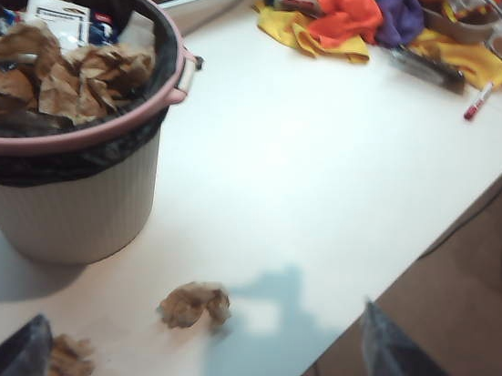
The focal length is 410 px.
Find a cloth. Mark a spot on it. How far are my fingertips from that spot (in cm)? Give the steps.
Where the fingertips would meet: pixel (204, 324), depth ≈ 9.5 cm
Cloth: pixel (402, 25), depth ≈ 91.6 cm
Ahead = object depth - fingertip depth = 91.6 - 9.5 = 82.1 cm
Right of the fingertips ≈ 35.6 cm
Down from the fingertips ≈ -33.1 cm
Total distance = sqrt(ahead^2 + right^2 + down^2) = sqrt(82.1^2 + 35.6^2 + (-33.1)^2) = 95.4 cm
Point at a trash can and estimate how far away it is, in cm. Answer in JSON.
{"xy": [67, 194], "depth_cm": 37.2}
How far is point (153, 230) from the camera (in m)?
0.553
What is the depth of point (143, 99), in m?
0.342
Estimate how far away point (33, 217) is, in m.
0.400
